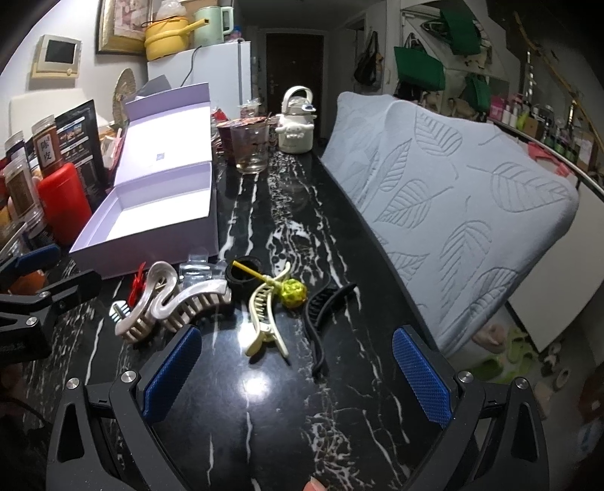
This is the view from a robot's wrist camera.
Prompt: Estimate, in the real 3D scene, the distance from the spot at (x=396, y=240) to the spot at (x=335, y=76).
(A) 1633 millimeters
(B) 3511 millimeters
(C) 354 millimeters
(D) 760 millimeters
Response: (B)

Prompt: Estimate, in the real 3D scene, the distance from the spot at (x=372, y=429) to the spot at (x=176, y=195).
(A) 253 millimeters
(B) 493 millimeters
(C) 961 millimeters
Response: (B)

Prompt: Estimate, in the real 3D scene, the distance from the spot at (x=208, y=158) to the spot at (x=237, y=402).
(A) 421 millimeters
(B) 722 millimeters
Response: (A)

Prompt: What's the distance to the spot at (x=208, y=158) from the camera position?
(A) 243 millimeters
(B) 145 millimeters
(C) 86 millimeters
(D) 407 millimeters
Response: (D)

Prompt: quick check: the spot at (x=176, y=195) or the spot at (x=237, y=402) closer to cam?
(A) the spot at (x=176, y=195)
(B) the spot at (x=237, y=402)
Response: (B)

Prompt: What depth would a depth sensor at the camera report for the spot at (x=351, y=89)?
(A) 1290 millimeters
(B) 2444 millimeters
Response: (B)

Prompt: For this image, determine the depth of the spot at (x=396, y=240).
(A) 939 millimeters
(B) 627 millimeters
(C) 419 millimeters
Response: (C)

